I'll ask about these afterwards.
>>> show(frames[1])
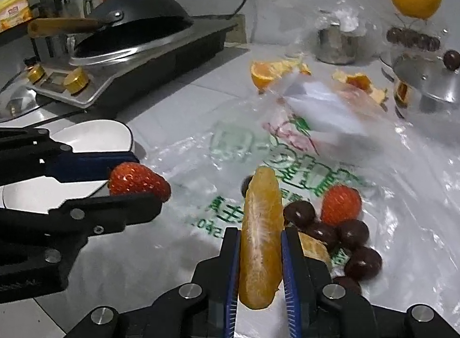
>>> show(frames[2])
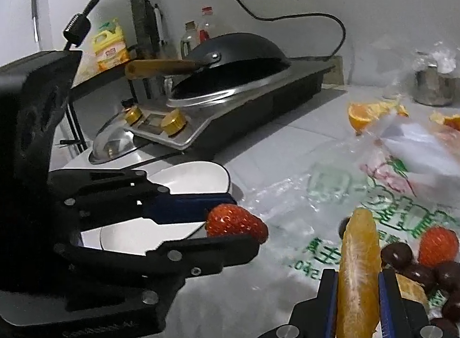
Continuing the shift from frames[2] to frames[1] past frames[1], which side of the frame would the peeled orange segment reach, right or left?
left
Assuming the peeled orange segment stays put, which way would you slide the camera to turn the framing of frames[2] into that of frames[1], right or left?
right
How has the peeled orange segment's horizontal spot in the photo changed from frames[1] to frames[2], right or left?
right
